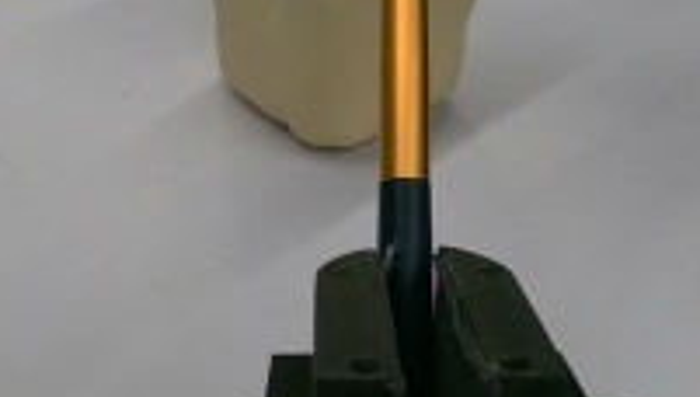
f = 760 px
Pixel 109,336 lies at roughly 23 cm from the camera.
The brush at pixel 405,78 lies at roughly 10 cm from the camera.
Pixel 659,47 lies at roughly 37 cm from the camera.
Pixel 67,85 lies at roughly 32 cm from the camera.
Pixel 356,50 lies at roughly 26 cm from the camera.
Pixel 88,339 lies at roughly 22 cm from the camera.
